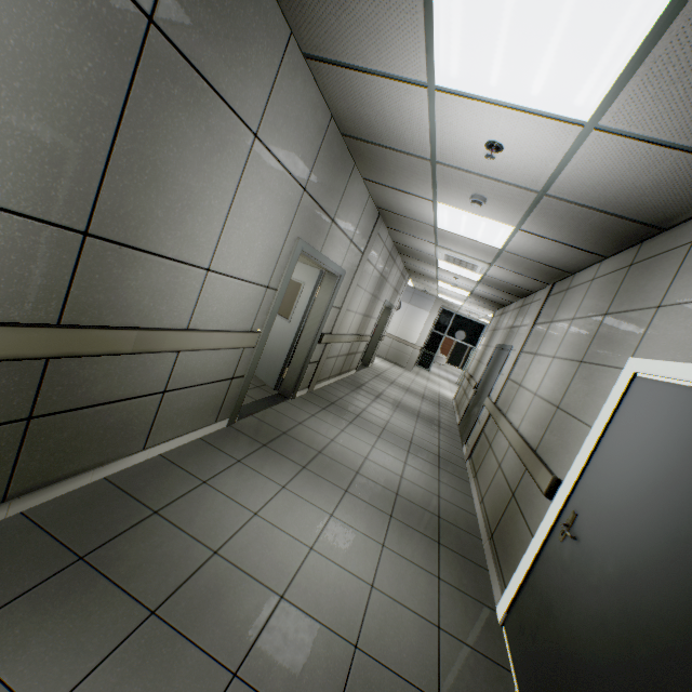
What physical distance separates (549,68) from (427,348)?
1642 centimetres

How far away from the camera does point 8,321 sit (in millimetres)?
1526

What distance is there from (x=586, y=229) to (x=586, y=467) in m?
2.26

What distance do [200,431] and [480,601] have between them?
2.83 meters

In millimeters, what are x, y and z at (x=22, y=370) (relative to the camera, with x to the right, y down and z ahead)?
(-1557, 117, 1664)

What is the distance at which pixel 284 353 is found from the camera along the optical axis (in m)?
5.45

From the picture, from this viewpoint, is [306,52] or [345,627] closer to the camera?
[345,627]

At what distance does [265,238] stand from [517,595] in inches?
136

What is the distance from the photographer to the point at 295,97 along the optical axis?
8.71 feet

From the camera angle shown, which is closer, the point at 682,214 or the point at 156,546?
the point at 156,546

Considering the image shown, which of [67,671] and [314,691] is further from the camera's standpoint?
[314,691]

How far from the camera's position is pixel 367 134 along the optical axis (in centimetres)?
326

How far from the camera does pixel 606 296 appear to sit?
340 centimetres

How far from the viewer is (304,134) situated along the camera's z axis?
9.68ft

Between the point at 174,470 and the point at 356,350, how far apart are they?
20.2 feet

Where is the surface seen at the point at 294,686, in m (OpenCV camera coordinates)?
(-0.25, 1.64, 1.66)

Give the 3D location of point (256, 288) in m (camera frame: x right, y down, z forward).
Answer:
(-0.84, -0.55, 3.27)

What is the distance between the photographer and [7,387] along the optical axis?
1634mm

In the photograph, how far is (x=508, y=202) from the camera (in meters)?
3.44

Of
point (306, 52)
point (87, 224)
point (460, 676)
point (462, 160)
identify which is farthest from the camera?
point (462, 160)

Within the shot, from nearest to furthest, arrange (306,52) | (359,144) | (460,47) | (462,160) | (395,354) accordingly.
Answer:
(460,47)
(306,52)
(462,160)
(359,144)
(395,354)

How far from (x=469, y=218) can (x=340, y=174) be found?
1688mm

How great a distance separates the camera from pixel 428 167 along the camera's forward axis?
3.39 metres
